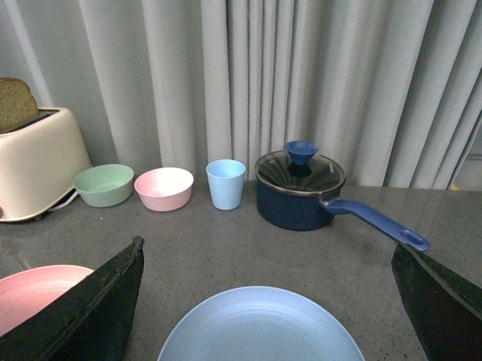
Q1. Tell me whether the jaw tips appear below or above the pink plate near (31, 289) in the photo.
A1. above

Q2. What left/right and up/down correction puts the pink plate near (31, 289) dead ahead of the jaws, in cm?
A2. left: 29.2 cm / down: 25.4 cm

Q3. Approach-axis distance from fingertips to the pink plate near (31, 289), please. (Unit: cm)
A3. 19.8 cm

